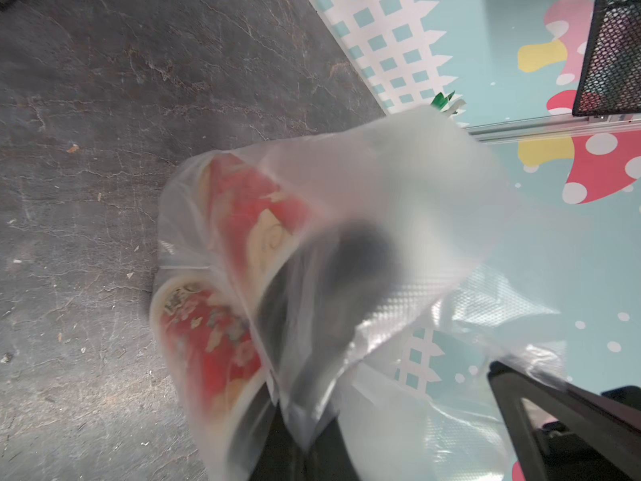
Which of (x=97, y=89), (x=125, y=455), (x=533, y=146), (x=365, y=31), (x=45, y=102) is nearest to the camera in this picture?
(x=45, y=102)

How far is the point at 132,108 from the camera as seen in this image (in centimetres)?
23.5

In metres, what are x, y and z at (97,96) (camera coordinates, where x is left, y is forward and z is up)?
(0.191, 0.214, 0.116)

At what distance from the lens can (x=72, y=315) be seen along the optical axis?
8.46 inches

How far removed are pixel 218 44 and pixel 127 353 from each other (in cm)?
32.8

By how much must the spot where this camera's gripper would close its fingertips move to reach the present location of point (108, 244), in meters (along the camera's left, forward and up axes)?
(0.187, 0.135, 0.045)

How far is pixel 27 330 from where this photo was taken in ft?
0.64

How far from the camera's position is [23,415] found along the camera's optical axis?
196 mm

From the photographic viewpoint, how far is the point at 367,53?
0.56 meters

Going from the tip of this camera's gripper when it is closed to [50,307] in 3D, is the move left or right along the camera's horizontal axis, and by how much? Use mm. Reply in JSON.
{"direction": "left", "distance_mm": 212}

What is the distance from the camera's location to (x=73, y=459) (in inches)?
8.86

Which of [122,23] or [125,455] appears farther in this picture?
[125,455]

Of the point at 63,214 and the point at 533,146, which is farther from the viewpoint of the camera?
the point at 533,146

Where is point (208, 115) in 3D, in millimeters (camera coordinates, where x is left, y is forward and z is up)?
(129, 297, 135)

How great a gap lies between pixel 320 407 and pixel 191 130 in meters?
0.30

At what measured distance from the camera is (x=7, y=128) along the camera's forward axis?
6.87 inches

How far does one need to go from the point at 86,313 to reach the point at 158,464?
18.3 cm

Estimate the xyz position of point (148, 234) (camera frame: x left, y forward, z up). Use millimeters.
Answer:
(173, 257, 6)

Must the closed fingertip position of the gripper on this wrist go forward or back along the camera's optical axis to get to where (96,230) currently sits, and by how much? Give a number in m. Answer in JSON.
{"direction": "forward", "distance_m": 0.126}

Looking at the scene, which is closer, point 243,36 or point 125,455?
point 125,455

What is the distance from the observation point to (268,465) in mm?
58

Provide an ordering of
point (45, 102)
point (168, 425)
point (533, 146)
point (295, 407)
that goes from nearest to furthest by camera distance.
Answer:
1. point (295, 407)
2. point (45, 102)
3. point (168, 425)
4. point (533, 146)

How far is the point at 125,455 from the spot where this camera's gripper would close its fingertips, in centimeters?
29.2

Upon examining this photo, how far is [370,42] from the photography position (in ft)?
1.74

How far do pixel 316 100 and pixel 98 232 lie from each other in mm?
366

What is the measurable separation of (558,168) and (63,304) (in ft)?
2.94

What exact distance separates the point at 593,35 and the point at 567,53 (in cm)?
20.8
